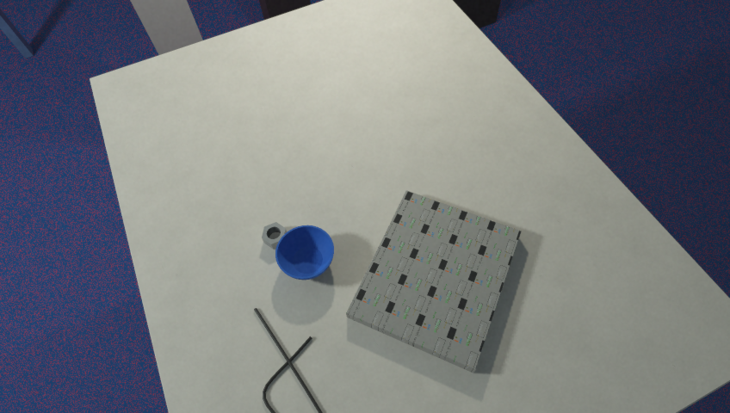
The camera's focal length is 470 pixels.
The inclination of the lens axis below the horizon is 59°.
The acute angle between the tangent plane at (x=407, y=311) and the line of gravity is 90°.
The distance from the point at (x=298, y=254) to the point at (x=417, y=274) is 8 inches.
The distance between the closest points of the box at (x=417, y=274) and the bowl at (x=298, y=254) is 2 inches.
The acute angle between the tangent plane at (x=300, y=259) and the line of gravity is 90°.
